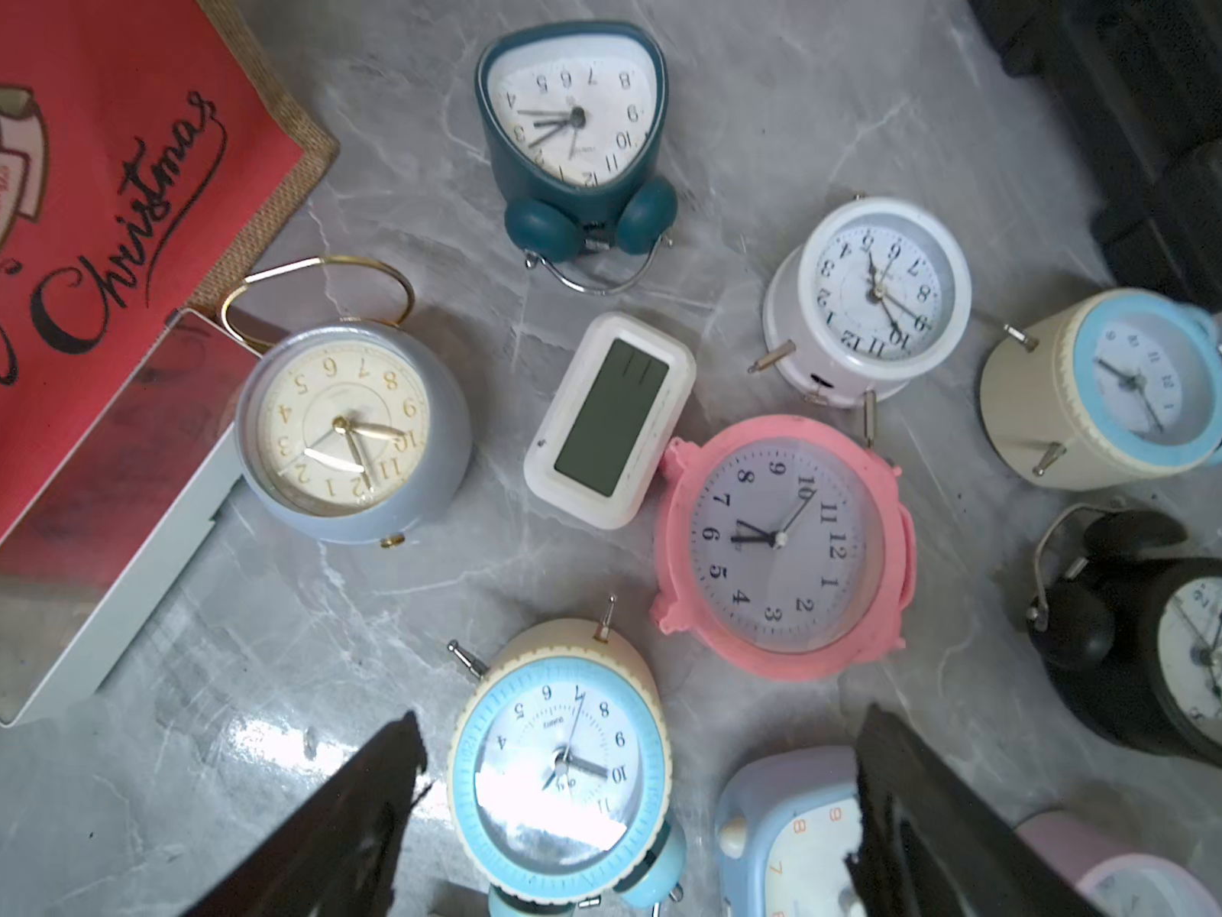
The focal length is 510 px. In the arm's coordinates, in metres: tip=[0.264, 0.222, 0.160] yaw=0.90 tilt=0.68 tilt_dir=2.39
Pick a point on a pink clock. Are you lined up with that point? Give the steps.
Pink clock: pixel (785, 529)
Going straight down, the gripper lands at: (610, 661)
Gap right in the picture ≈ 0.077 m
Gap up in the picture ≈ 0.049 m
Picture right, in the arm's axes = (cos(yaw), sin(yaw)) = (cos(0.90), sin(0.90)) = (0.622, 0.783)
Picture up, in the arm's axes = (-sin(yaw), cos(yaw)) = (-0.783, 0.622)
Move = gap right * picture right + gap up * picture up = 0.077 * (0.622, 0.783) + 0.049 * (-0.783, 0.622) = (0.010, 0.091) m
Target = tip + move = (0.264, 0.222) + (0.010, 0.091) = (0.274, 0.313) m
Distance to move = sqrt(0.010^2 + 0.091^2) = 0.092 m
Lined up (within 0.02 m)? 0.092 >= 0.02, so no
